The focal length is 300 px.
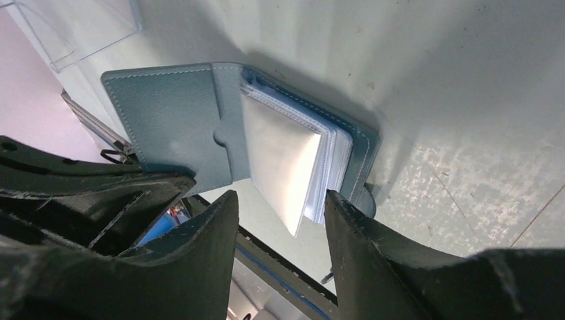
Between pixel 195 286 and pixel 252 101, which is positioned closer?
pixel 195 286

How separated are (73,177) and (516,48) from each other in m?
0.230

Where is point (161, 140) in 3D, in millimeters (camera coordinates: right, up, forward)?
(-78, 12, 192)

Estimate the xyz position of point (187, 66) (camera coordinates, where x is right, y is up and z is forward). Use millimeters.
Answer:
(-53, 52, 166)

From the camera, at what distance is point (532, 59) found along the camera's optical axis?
8.1cm

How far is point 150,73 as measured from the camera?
16.0cm

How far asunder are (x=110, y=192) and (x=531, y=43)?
0.720 feet

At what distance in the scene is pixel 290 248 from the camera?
12.00 inches

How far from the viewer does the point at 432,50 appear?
96 mm

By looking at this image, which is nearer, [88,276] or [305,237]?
[88,276]

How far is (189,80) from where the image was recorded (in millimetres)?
168

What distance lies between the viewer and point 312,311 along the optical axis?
38.7cm

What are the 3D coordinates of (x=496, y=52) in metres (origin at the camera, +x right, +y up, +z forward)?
(0.062, 0.031, 0.085)

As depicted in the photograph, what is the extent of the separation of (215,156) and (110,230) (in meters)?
0.088

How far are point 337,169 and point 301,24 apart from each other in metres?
0.070

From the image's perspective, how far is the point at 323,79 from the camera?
133 millimetres

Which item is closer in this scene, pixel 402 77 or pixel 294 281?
pixel 402 77

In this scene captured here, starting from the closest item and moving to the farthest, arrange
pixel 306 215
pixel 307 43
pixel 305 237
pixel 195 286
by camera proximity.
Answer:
pixel 195 286 < pixel 307 43 < pixel 306 215 < pixel 305 237

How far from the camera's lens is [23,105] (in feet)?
1.899

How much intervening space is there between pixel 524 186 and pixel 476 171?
0.60 inches

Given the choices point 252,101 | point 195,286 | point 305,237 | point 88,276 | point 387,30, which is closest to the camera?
point 88,276

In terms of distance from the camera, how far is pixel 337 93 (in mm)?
134
